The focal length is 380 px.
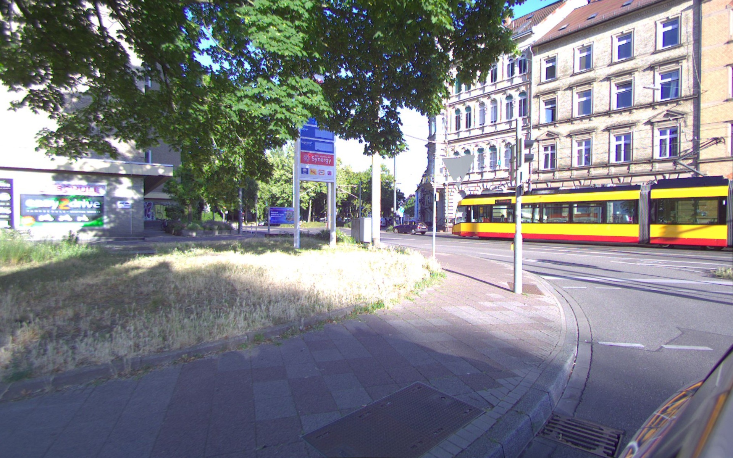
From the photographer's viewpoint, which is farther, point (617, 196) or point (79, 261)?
point (617, 196)

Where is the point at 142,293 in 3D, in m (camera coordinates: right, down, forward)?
(-3.23, 0.98, 5.59)

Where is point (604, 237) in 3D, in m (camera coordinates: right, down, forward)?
(13.73, 0.73, 21.46)

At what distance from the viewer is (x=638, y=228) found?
66.2 feet

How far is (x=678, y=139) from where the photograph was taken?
25755 millimetres

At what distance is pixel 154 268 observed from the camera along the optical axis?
26.3 feet

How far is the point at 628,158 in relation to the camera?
2737 cm

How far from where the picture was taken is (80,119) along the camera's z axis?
9908 mm

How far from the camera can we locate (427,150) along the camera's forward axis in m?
41.8

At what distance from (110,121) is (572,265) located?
14.5m

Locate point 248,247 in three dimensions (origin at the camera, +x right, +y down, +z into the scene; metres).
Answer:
(-4.07, 0.79, 13.68)

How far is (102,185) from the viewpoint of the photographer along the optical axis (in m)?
20.6

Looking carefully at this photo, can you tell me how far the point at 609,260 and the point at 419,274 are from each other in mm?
8841

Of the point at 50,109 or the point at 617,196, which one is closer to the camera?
the point at 50,109

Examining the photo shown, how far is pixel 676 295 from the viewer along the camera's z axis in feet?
24.3

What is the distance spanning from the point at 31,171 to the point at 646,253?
94.2 feet

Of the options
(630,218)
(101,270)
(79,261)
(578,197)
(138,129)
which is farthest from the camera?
(578,197)

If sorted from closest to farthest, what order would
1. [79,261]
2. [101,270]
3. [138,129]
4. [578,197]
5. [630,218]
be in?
[101,270], [79,261], [138,129], [630,218], [578,197]

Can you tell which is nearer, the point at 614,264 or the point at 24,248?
the point at 24,248

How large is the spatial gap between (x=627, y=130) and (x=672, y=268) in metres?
20.8

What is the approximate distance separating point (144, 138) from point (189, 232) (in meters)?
16.3

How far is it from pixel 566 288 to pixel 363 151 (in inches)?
210

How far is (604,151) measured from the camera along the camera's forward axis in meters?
28.4
